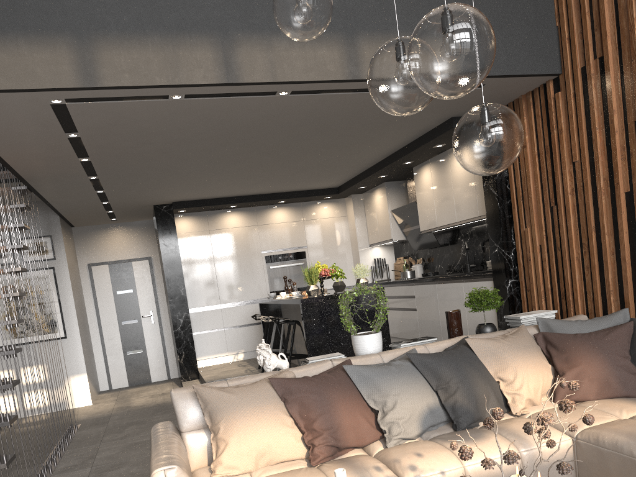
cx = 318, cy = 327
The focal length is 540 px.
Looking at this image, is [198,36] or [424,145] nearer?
[198,36]

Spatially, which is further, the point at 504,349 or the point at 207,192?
the point at 207,192

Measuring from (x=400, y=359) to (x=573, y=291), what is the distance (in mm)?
2045

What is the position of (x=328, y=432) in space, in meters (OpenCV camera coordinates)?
(0.05, 0.55, 2.85)

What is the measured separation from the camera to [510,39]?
4077 mm

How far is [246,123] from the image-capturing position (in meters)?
4.40

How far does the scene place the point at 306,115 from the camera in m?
4.42

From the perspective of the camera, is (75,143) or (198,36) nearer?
(198,36)

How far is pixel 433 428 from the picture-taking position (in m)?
3.11

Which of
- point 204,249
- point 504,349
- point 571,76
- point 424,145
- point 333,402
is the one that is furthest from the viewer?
point 204,249

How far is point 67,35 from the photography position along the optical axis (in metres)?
3.21

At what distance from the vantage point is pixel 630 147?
12.3ft

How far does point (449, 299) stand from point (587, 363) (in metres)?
2.91

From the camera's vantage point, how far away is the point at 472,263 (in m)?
6.66

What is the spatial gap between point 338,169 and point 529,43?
9.88 feet

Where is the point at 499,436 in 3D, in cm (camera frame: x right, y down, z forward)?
(95, 57, 285)

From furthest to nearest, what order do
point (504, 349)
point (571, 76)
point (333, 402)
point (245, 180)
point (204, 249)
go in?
1. point (204, 249)
2. point (245, 180)
3. point (571, 76)
4. point (504, 349)
5. point (333, 402)

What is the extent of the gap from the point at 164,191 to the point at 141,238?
2.38 m

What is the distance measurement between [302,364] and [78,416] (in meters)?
4.45

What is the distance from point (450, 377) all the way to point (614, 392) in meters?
0.98

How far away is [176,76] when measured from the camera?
3.40 meters

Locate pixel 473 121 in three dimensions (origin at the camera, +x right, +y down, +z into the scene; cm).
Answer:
(51, -68, 179)

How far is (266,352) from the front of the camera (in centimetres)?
356
